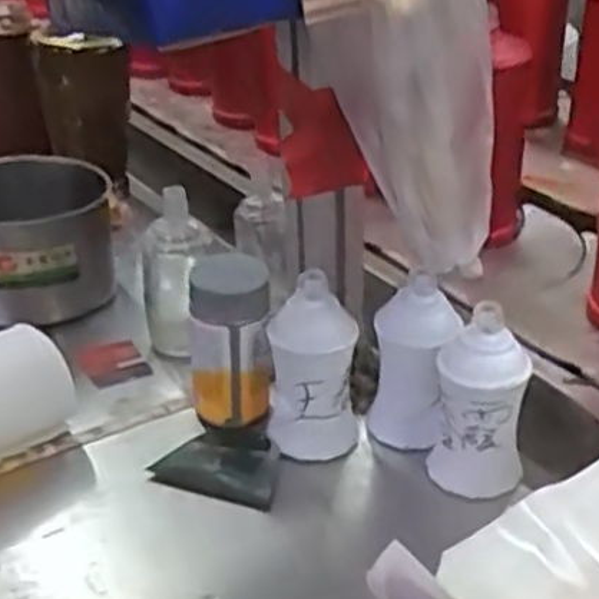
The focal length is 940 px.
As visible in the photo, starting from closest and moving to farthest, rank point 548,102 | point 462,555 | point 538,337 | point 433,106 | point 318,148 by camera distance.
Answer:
1. point 462,555
2. point 433,106
3. point 318,148
4. point 538,337
5. point 548,102

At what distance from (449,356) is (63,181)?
0.416 meters

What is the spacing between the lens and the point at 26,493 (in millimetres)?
593

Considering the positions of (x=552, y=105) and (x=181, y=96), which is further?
(x=181, y=96)

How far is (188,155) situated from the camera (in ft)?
3.279

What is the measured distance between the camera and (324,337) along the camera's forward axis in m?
0.573

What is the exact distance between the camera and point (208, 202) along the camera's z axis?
3.285 feet

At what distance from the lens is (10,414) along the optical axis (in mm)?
618

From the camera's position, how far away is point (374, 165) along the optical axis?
0.548 m

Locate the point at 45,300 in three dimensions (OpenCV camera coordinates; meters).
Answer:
(-0.198, 0.002, 0.760)

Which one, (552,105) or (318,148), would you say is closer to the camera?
(318,148)

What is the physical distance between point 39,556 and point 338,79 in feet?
1.076

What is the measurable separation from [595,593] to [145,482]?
0.975 ft

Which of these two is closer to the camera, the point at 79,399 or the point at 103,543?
the point at 103,543

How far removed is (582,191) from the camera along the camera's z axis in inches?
36.93

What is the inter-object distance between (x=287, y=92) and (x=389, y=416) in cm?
21.7

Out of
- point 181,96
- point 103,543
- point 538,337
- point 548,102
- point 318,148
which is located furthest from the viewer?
point 181,96

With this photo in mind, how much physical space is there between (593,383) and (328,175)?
0.741 ft

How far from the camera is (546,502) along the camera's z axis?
45.0 cm

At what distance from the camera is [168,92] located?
1.198 m

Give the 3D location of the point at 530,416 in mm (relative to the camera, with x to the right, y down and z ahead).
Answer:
(150, 75, 593)

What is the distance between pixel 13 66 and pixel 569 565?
72.0 centimetres

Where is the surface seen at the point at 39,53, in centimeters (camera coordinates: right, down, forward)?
(-23.7, -22.4, 91.5)
